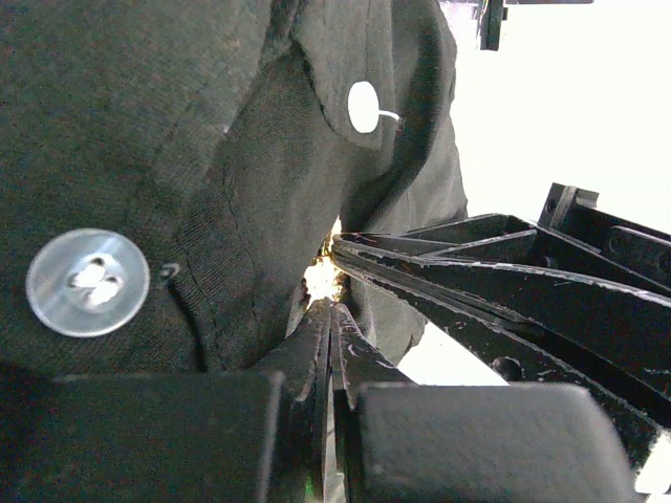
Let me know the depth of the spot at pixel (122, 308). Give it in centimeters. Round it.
5 cm.

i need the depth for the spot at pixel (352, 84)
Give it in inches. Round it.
4 in.

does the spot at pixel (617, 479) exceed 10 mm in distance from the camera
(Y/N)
Y.

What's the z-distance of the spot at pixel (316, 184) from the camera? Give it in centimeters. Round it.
13 cm.

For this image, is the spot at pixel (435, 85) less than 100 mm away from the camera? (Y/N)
N.

